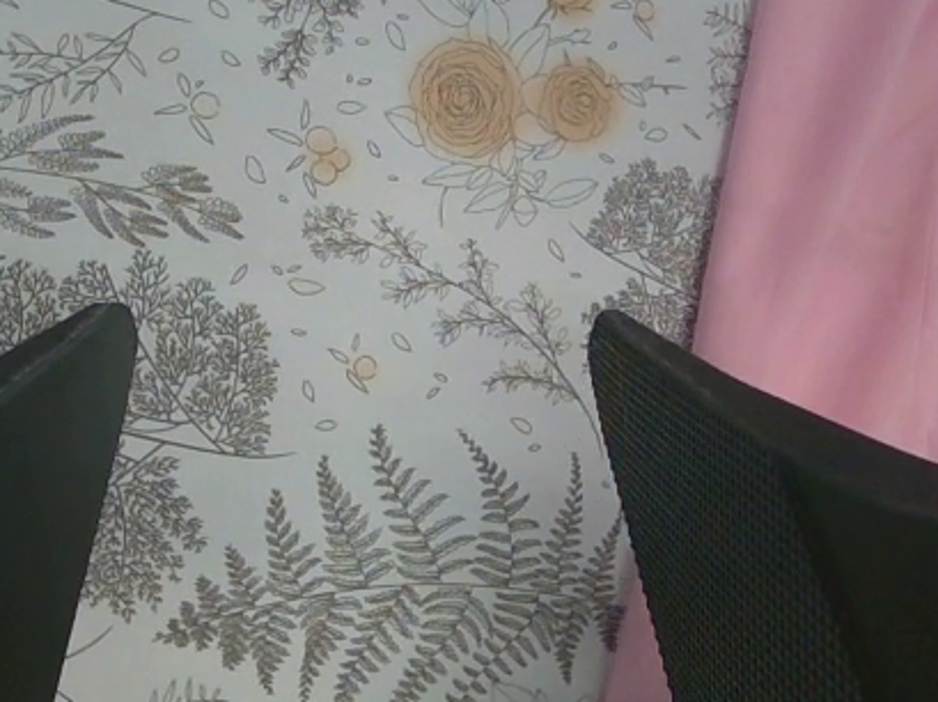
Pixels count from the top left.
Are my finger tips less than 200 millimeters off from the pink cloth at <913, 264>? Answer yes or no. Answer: No
